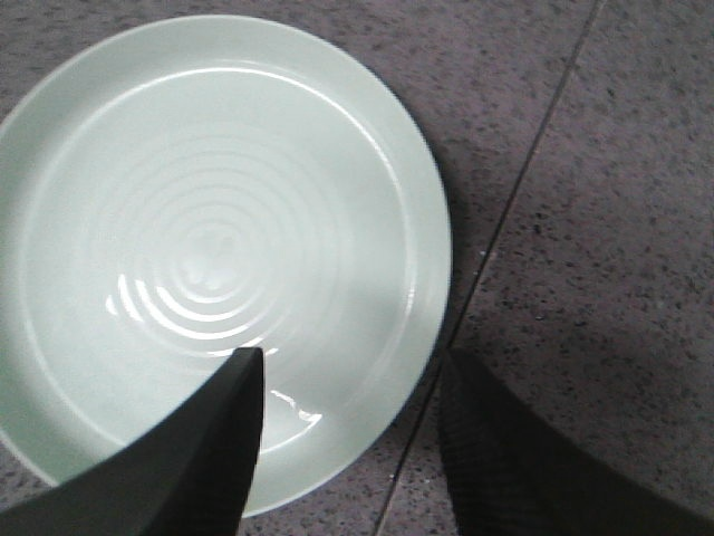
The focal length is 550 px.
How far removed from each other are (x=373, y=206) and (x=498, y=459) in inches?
5.56

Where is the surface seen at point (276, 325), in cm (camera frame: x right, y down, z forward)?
(-3.0, 3.0, 21.5)

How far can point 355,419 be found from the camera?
0.660 ft

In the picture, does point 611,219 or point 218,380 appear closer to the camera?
point 218,380

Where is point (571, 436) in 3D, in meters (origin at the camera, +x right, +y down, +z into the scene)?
(0.083, 0.071, 0.210)

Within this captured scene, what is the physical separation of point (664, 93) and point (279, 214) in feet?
0.529

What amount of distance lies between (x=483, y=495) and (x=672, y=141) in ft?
0.605

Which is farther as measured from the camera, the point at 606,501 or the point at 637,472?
the point at 637,472

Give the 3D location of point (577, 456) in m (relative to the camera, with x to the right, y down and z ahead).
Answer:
(0.031, 0.029, 0.078)

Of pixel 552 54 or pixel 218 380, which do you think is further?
pixel 552 54

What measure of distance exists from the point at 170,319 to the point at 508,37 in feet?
0.582

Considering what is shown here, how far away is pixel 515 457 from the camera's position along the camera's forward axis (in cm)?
7.7

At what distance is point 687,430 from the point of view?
20.8cm

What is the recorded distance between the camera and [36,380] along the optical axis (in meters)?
0.214

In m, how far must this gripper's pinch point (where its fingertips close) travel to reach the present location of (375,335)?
0.091

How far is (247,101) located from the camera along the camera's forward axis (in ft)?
0.733

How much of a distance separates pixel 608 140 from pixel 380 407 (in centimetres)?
13.8

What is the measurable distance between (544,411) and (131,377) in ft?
0.526

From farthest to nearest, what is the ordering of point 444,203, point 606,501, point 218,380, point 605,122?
point 605,122, point 444,203, point 218,380, point 606,501

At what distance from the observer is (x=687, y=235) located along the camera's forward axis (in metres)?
0.215

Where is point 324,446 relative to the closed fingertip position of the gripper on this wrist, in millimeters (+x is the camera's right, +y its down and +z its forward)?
(-11, 42, 81)

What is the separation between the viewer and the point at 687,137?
0.219 m

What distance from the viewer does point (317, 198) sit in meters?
0.219

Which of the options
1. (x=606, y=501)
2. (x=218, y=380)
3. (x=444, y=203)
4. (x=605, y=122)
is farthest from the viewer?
(x=605, y=122)

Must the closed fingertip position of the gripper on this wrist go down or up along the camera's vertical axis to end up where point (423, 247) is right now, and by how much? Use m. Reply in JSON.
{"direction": "up", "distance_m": 0.031}

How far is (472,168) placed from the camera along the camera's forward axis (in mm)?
221

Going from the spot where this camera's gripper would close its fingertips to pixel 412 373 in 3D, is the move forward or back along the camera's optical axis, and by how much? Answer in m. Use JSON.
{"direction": "forward", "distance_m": 0.074}
